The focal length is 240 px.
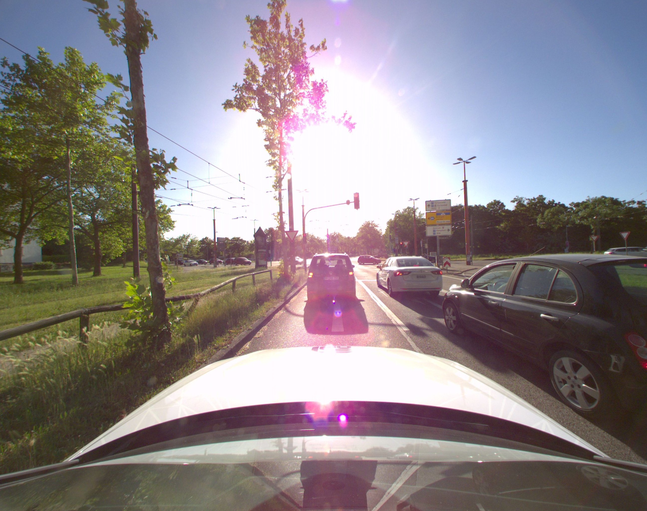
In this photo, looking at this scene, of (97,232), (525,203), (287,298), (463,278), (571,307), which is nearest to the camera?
(571,307)

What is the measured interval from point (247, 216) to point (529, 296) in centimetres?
2178

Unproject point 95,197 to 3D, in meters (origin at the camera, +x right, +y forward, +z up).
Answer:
(-27.49, 28.65, 6.59)

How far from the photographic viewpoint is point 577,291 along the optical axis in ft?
7.91

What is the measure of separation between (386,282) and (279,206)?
6637mm

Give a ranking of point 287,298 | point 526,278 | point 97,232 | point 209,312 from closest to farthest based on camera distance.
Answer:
point 526,278 → point 209,312 → point 287,298 → point 97,232

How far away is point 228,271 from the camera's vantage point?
2671 centimetres

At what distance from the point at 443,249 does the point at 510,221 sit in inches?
848

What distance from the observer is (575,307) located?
2406mm

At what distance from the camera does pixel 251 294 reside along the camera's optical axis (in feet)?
24.5

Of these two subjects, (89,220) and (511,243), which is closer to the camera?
(89,220)

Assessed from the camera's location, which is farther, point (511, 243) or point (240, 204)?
point (511, 243)

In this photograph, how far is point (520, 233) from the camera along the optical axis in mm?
62404

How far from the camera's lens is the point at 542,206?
200 ft

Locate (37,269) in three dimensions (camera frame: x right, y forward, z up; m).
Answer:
(-42.34, 35.24, -2.16)

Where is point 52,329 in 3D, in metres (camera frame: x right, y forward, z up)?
(-5.72, 5.02, -1.55)

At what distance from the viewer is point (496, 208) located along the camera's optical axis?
64.2 m

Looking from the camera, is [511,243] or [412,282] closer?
[412,282]

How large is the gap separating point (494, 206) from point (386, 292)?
71517 mm

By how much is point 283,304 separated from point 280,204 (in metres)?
6.74

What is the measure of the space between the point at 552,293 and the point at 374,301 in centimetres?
518

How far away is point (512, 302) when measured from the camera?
10.3 ft

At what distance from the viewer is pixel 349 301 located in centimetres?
804
